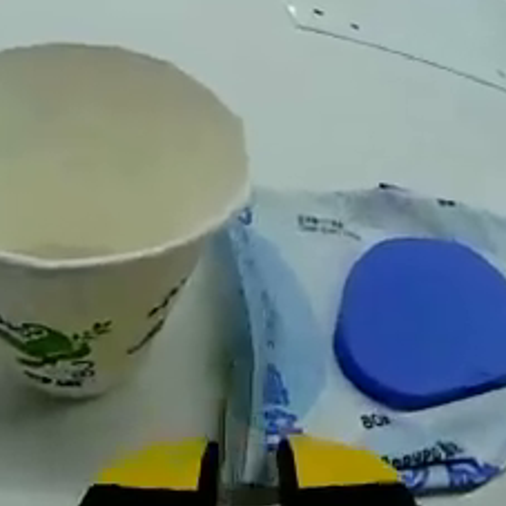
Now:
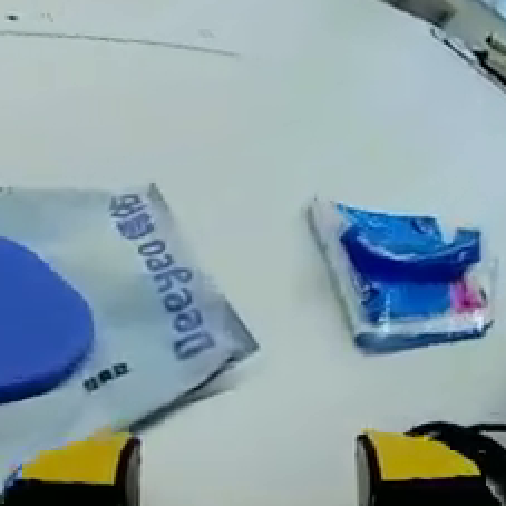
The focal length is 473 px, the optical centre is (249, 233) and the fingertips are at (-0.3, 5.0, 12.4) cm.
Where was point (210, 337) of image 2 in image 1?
out of view
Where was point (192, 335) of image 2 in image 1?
out of view
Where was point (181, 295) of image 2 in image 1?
out of view
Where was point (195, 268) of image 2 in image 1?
out of view
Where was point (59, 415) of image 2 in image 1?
out of view
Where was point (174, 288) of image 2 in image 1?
out of view
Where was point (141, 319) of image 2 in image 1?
out of view
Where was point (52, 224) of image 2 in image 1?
[493, 241]
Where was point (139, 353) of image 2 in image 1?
out of view
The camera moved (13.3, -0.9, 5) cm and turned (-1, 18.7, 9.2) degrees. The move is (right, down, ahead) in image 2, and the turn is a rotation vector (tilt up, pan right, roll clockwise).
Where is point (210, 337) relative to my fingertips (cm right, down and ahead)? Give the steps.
In image 1: out of view, so can't triangulate
Estimated depth ≈ 18.3 cm
Right of the camera = (x − centre x) × depth ÷ focal length = (210 − 249) × 18.3 ÷ 473 = -1.5 cm
Down from the camera = (y − centre y) × depth ÷ focal length = (337 − 233) × 18.3 ÷ 473 = 4.0 cm
Offset = (right, down, depth) − fingertips = (-1.5, 4.0, 18.3) − (-0.3, 5.0, 12.4) = (-1.2, -1.0, 5.9) cm
Between the fingers? no
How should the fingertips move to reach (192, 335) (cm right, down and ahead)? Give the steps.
In image 1: out of view, so can't triangulate
Estimated depth ≈ 18.3 cm
Right of the camera = (x − centre x) × depth ÷ focal length = (192 − 249) × 18.3 ÷ 473 = -2.2 cm
Down from the camera = (y − centre y) × depth ÷ focal length = (335 − 233) × 18.3 ÷ 473 = 3.9 cm
Offset = (right, down, depth) − fingertips = (-2.2, 3.9, 18.3) − (-0.3, 5.0, 12.4) = (-1.9, -1.1, 5.9) cm
Between the fingers? no
